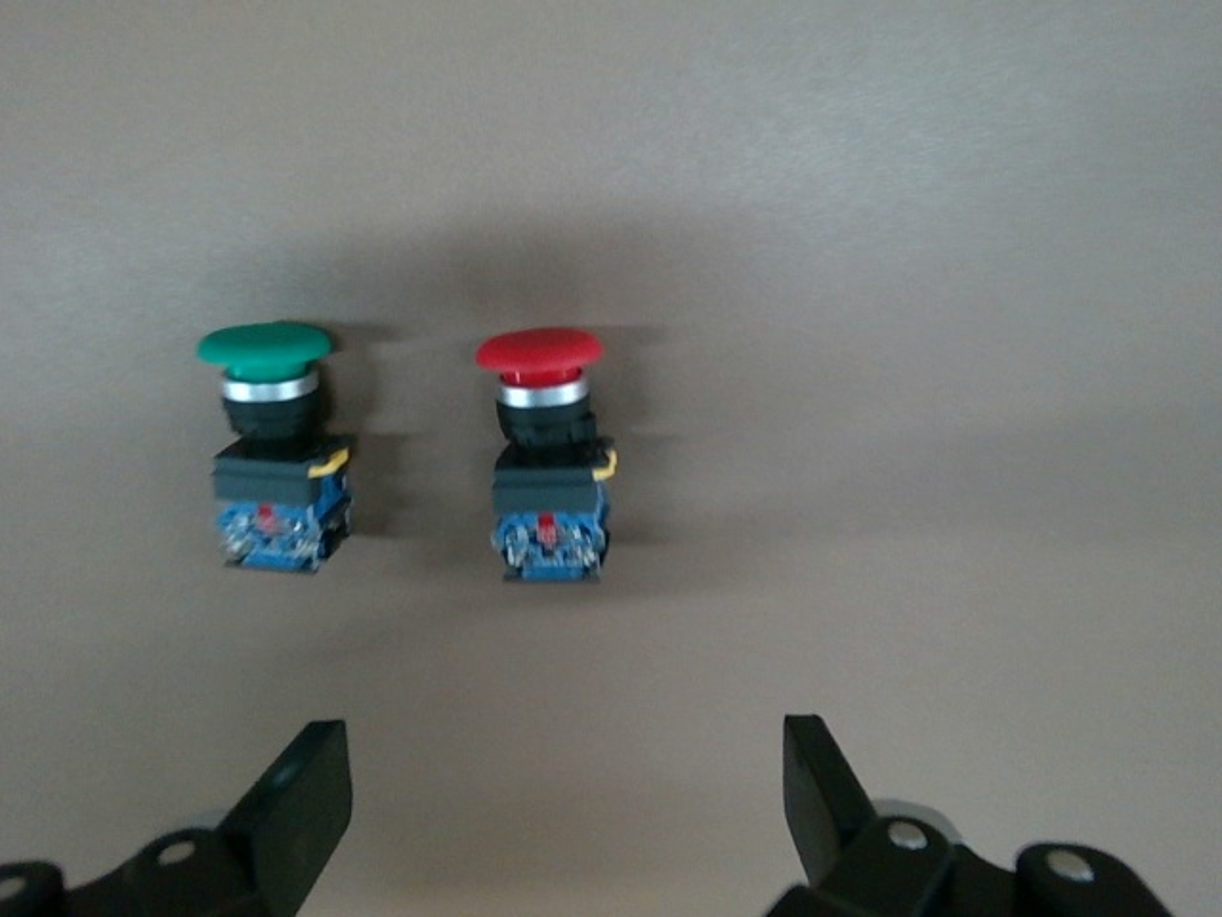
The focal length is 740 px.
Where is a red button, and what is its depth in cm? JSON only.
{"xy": [541, 358], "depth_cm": 21.9}
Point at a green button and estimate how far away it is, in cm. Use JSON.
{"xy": [273, 352], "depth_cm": 22.8}
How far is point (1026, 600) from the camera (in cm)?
26.7
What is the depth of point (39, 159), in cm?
24.3
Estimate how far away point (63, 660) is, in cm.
30.6
